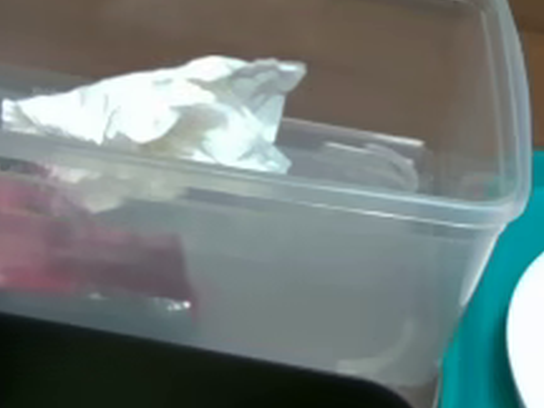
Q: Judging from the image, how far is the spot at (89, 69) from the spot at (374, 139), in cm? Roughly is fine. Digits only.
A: 14
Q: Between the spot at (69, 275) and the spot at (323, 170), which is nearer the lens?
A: spot at (69, 275)
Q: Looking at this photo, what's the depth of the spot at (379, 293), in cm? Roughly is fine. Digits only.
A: 27
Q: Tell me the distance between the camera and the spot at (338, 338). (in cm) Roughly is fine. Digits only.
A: 29
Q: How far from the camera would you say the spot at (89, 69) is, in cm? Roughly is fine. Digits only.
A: 44
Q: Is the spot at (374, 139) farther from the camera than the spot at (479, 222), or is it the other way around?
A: spot at (374, 139)
